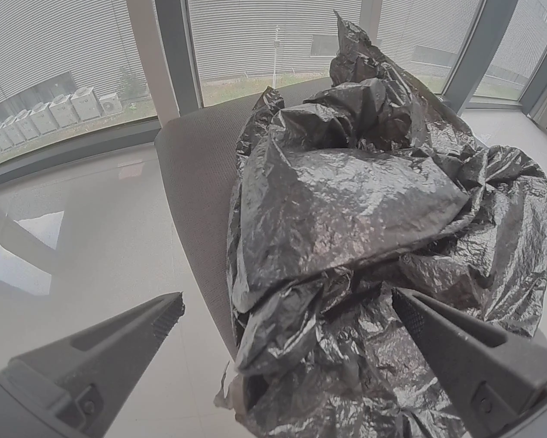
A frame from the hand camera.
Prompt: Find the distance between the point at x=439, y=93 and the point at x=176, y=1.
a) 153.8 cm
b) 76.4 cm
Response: a) 153.8 cm

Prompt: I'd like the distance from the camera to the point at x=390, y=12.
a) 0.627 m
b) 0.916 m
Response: a) 0.627 m

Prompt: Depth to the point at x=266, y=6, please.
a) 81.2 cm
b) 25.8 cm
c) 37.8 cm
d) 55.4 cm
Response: d) 55.4 cm

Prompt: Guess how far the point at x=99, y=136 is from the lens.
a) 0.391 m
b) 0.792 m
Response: b) 0.792 m

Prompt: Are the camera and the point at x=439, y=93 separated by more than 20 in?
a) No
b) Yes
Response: b) Yes

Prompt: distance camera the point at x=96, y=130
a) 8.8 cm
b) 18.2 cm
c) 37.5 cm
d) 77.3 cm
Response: d) 77.3 cm

